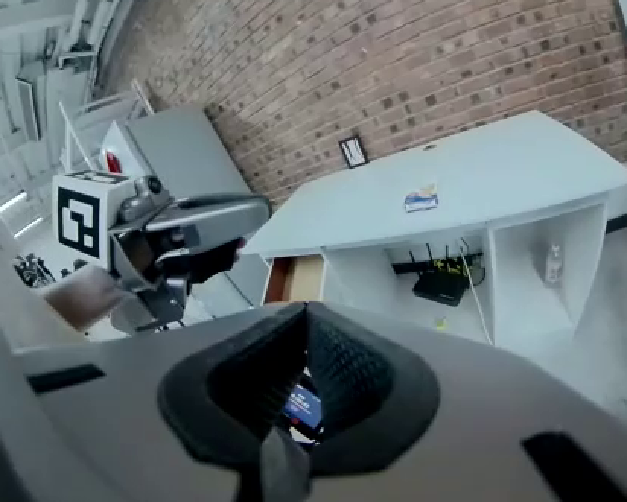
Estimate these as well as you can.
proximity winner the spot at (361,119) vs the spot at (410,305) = the spot at (361,119)
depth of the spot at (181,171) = 1.059 meters
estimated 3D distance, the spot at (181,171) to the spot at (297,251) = 0.807 meters
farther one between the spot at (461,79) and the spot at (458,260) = the spot at (458,260)
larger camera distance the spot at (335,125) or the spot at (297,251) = the spot at (335,125)
